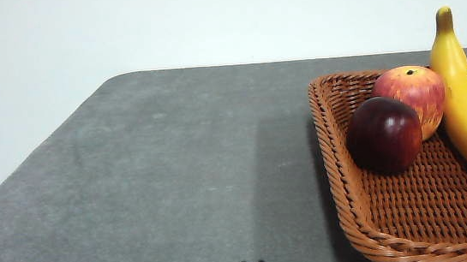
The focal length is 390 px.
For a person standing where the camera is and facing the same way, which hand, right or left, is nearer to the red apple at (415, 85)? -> Right
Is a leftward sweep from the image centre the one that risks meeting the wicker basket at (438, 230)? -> No
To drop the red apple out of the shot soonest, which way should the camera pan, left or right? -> Left
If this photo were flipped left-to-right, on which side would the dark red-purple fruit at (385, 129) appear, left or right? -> Left
